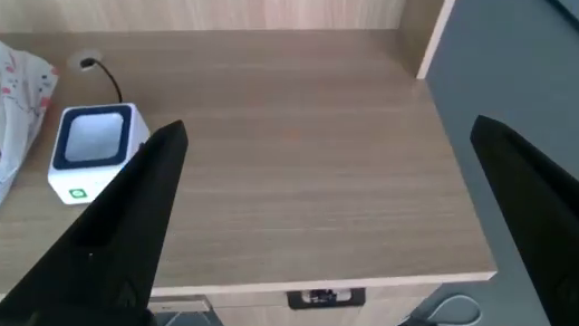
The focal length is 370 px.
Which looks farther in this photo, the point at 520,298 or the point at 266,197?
the point at 520,298

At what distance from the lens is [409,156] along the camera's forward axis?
534 millimetres

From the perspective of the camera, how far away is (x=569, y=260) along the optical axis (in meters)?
0.077

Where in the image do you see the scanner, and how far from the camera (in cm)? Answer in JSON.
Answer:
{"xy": [94, 149], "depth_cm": 45.0}

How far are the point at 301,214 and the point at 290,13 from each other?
38.1cm

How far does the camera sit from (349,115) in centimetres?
57.4

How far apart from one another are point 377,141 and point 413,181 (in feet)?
0.267

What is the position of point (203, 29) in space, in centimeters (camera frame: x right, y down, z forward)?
(-15.9, -25.0, 67.1)

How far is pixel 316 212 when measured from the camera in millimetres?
479

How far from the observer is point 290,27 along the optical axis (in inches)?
26.51

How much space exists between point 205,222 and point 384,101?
344 millimetres

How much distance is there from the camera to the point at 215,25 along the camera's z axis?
665mm

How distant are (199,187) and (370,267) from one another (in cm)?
24.5

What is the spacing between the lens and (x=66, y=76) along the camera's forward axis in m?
0.606

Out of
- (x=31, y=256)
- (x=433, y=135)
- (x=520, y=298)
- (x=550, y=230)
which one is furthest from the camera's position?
(x=520, y=298)

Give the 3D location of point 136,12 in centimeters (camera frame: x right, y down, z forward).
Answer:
(-27.3, -27.0, 64.3)

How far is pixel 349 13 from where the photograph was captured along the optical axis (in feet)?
2.137

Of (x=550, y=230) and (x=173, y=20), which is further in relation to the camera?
(x=173, y=20)
